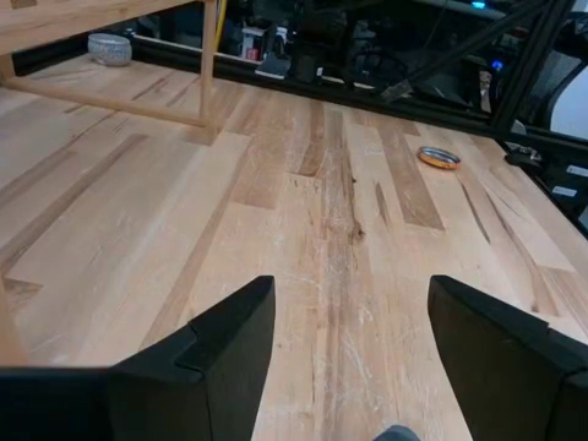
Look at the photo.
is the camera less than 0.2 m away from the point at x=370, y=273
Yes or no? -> No.
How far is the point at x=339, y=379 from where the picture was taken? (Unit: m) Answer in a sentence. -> The range from the camera to the point at x=339, y=379 is 0.250 m.
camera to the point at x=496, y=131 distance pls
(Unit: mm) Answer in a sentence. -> The depth of the point at x=496, y=131 is 730 mm.
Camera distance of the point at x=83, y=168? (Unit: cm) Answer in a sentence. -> The camera is separated from the point at x=83, y=168 by 39.3 cm.
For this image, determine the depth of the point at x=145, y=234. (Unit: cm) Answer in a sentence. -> The z-distance from the camera to the point at x=145, y=234 is 32.9 cm.
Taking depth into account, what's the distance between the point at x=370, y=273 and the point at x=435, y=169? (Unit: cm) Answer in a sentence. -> In the real scene, the point at x=370, y=273 and the point at x=435, y=169 are separated by 27.8 cm, point to point.
